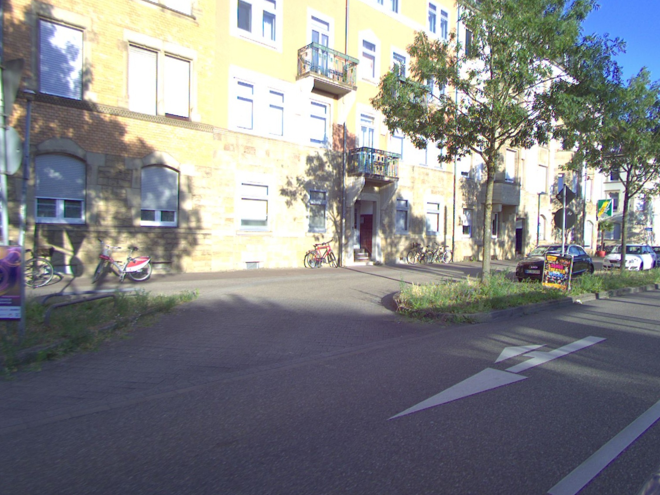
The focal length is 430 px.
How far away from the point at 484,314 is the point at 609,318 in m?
2.48

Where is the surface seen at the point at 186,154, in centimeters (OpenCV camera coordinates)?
(-490, -308, 1481)

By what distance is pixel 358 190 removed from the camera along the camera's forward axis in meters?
19.3

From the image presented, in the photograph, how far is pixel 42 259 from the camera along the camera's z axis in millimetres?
10518

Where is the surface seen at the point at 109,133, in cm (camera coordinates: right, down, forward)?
(-676, -334, 1323)

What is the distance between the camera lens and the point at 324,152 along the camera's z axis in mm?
18699

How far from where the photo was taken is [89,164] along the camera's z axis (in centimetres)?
1290

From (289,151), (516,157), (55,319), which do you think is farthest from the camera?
(516,157)

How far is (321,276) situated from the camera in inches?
579

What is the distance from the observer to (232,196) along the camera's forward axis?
52.5 feet

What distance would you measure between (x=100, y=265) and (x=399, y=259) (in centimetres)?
1439

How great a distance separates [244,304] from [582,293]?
8.69 m

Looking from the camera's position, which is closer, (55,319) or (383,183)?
(55,319)

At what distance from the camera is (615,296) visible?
11.8 meters

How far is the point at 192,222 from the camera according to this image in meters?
15.0

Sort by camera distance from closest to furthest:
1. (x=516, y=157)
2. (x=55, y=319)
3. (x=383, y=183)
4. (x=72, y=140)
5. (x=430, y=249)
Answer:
(x=55, y=319)
(x=72, y=140)
(x=383, y=183)
(x=430, y=249)
(x=516, y=157)

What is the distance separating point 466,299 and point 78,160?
38.0ft

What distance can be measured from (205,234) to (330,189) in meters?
6.18

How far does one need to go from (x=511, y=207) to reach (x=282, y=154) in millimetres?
18244

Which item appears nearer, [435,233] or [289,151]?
[289,151]

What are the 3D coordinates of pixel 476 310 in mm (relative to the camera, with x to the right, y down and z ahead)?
(2810, 1160, 8297)

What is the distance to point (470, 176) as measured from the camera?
2629cm

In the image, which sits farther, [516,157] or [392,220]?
[516,157]
